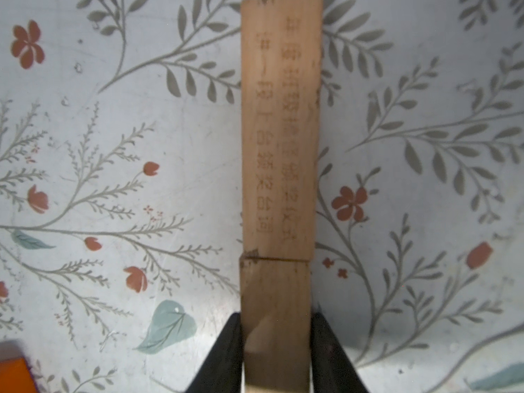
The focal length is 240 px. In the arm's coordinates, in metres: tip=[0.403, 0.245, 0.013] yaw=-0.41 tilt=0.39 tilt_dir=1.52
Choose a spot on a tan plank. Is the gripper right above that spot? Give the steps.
Tan plank: at (275, 295)
Spot straight below the gripper: (280, 327)
Error right in the image ≈ 0.000 m
Error up in the image ≈ 0.018 m
Image right, in the arm's axes = (cos(yaw), sin(yaw)) = (cos(-0.41), sin(-0.41)) = (0.917, -0.399)
Image up, in the arm's axes = (-sin(yaw), cos(yaw)) = (0.399, 0.917)
Move = error right × image right + error up × image up = 0.000 × (0.917, -0.399) + 0.018 × (0.399, 0.917) = (0.007, 0.017) m
Target = tip + move = (0.403, 0.245) + (0.007, 0.017) = (0.410, 0.262) m
Distance to move = √(0.007² + 0.017²) = 0.018 m
Lined up (within 0.02 m)? 0.018 < 0.02, so yes
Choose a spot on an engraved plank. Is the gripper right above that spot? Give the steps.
Engraved plank: at (280, 133)
Spot straight below the gripper: (280, 327)
Error right in the image ≈ 0.001 m
Error up in the image ≈ 0.069 m
Image right, in the arm's axes = (cos(yaw), sin(yaw)) = (cos(-0.41), sin(-0.41)) = (0.917, -0.399)
Image up, in the arm's axes = (-sin(yaw), cos(yaw)) = (0.399, 0.917)
Move = error right × image right + error up × image up = 0.001 × (0.917, -0.399) + 0.069 × (0.399, 0.917) = (0.028, 0.063) m
Target = tip + move = (0.403, 0.245) + (0.028, 0.063) = (0.431, 0.308) m
Distance to move = √(0.028² + 0.063²) = 0.069 m
Lined up (within 0.02 m)? 0.069 ≥ 0.02, so no
